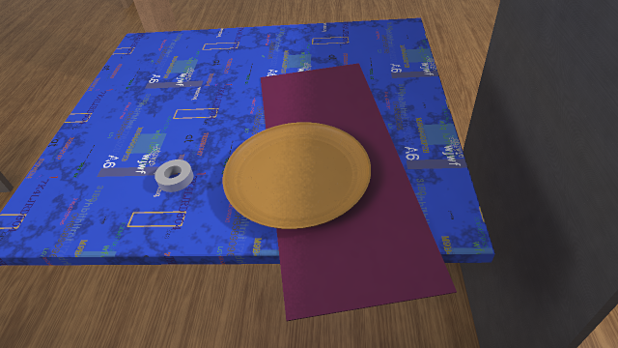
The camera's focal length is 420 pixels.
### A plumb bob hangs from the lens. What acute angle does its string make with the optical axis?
45°

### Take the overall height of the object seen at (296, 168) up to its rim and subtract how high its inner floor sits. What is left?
0.015 metres

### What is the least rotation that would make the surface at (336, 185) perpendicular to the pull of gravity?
0°

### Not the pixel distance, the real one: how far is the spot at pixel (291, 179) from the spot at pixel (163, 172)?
0.236 metres

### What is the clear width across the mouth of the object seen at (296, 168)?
0.255 metres

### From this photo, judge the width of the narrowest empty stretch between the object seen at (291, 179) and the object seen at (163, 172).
0.064 metres

